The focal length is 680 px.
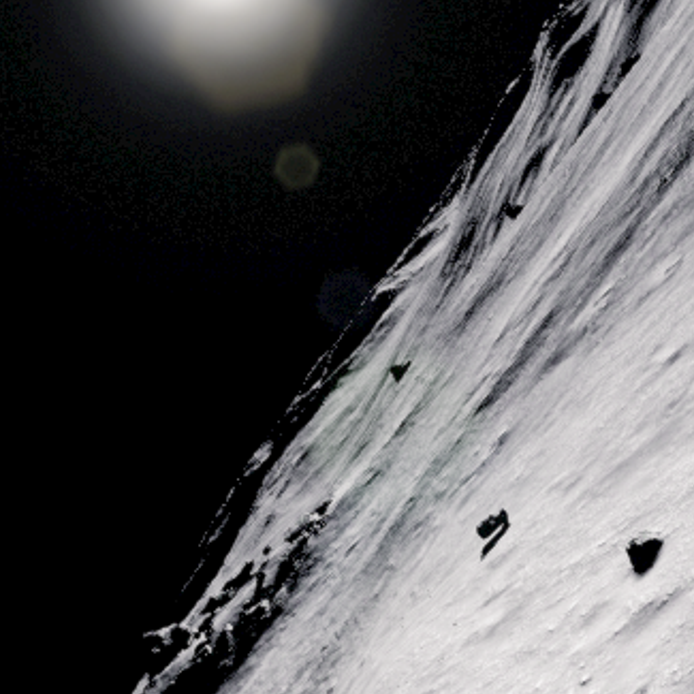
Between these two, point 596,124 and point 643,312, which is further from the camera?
point 596,124

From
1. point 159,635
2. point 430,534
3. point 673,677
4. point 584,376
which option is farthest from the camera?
point 159,635

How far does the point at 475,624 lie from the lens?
345 inches

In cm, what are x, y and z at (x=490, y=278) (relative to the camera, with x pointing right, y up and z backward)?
(953, 489, -4589)

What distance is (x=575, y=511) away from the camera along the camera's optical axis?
9233 millimetres

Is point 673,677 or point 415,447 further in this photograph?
point 415,447

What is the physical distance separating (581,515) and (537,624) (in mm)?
2237

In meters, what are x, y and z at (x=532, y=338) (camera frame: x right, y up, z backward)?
(6.16, 0.49, -23.31)

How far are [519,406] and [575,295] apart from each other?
4.79 metres

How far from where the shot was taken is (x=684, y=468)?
24.3 ft

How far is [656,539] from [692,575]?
106 centimetres

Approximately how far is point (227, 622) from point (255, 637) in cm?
548

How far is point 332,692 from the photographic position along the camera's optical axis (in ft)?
63.1

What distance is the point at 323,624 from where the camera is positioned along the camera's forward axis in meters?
27.5

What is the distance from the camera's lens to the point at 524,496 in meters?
12.4

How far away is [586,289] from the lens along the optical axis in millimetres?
20081

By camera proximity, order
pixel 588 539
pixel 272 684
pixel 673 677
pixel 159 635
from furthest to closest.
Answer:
1. pixel 159 635
2. pixel 272 684
3. pixel 588 539
4. pixel 673 677

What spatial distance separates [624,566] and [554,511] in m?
3.62

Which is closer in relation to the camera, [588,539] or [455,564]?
[588,539]

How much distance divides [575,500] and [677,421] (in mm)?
1748

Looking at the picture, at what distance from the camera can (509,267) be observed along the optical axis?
4082cm

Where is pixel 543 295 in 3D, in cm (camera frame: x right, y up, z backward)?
(738, 214, -2609)

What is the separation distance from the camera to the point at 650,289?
14.3 m
